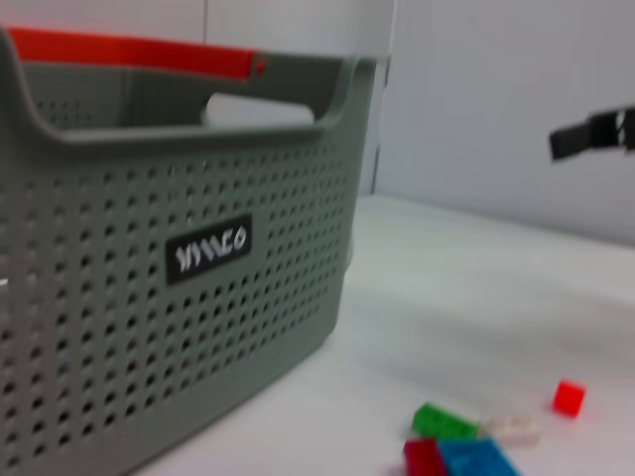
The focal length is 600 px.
the spot at pixel (x=51, y=121) depth from viewpoint = 467 mm
larger camera distance the spot at pixel (x=157, y=207) or the spot at pixel (x=429, y=42) = the spot at pixel (x=429, y=42)
the spot at pixel (x=283, y=213) camera depth = 329 mm
camera-to-spot at pixel (x=30, y=234) distance = 210 mm
front-most of the spot at pixel (x=496, y=231), the spot at pixel (x=227, y=77) = the spot at pixel (x=227, y=77)
